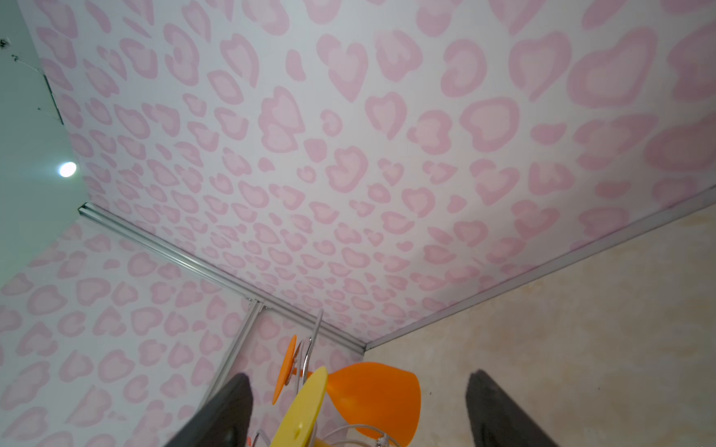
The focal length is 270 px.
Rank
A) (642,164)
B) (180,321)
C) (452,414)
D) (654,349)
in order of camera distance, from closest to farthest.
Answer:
(654,349) → (642,164) → (452,414) → (180,321)

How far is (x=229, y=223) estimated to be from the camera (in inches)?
27.52

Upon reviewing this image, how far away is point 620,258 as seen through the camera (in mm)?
373

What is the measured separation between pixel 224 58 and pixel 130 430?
80.4 centimetres

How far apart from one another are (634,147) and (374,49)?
1.096 ft

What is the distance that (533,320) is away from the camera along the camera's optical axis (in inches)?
17.35

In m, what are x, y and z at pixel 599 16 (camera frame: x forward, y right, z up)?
(0.272, 0.233, 0.187)

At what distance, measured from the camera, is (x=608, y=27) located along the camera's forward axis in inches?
10.83

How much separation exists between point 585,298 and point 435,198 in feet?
0.818

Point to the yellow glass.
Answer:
[297, 426]

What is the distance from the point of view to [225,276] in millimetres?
871

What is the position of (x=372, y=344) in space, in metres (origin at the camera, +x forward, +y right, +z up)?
(0.927, 0.049, -0.389)

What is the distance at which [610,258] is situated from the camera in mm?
385

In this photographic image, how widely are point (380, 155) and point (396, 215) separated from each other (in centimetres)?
12.2

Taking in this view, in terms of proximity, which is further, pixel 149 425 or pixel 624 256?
pixel 149 425

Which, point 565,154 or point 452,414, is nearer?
point 565,154

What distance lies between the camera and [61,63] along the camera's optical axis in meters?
0.503

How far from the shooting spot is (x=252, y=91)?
1.428ft
